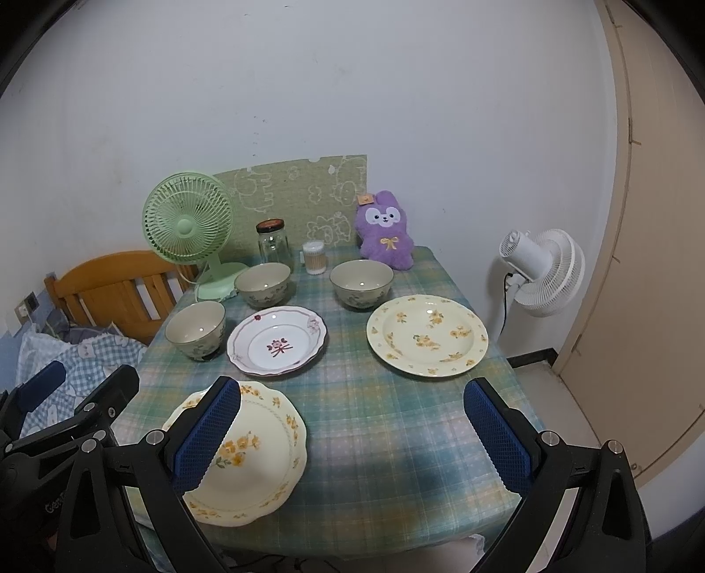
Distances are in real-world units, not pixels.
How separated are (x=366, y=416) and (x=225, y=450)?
19.8cm

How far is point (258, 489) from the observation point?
24.8 centimetres

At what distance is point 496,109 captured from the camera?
1.848 ft

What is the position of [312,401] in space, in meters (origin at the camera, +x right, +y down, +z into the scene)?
(-0.055, 0.143, 0.371)

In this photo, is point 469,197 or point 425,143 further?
point 469,197

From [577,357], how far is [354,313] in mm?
1244

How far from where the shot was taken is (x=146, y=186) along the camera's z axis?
1.967 ft

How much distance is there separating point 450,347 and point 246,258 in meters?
0.636

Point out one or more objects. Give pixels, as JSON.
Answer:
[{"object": "bench", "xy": [110, 292]}]

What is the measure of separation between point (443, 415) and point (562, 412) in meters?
1.178

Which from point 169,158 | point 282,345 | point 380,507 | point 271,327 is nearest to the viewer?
point 380,507

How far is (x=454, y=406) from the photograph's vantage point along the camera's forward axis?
0.344m

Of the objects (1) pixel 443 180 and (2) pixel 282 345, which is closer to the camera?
(2) pixel 282 345

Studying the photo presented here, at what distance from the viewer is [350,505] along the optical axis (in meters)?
0.242

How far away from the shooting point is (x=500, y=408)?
0.267 feet

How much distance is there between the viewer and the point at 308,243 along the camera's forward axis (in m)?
0.664

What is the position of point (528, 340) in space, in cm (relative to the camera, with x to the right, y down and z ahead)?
(89.3, 19.1, 114.2)

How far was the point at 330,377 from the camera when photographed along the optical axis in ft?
1.341
